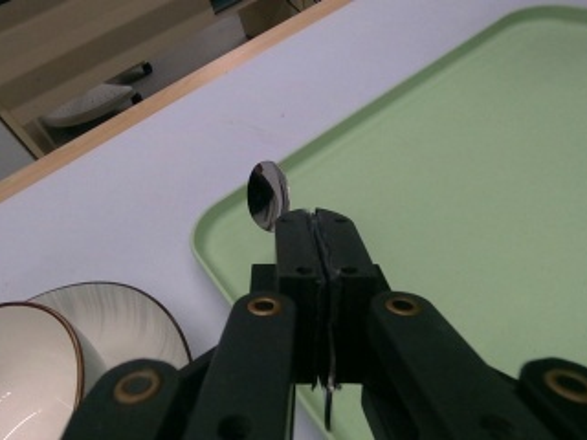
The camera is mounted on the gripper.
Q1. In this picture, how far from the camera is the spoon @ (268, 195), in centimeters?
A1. 19.8 centimeters.

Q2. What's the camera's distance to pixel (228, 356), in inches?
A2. 2.4 inches.

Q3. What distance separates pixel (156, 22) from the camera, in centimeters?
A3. 131.9 centimeters.

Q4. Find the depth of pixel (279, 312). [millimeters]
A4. 71 millimeters.

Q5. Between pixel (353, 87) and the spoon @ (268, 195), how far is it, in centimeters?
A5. 21.2 centimeters.

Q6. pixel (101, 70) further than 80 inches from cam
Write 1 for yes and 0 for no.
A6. 0

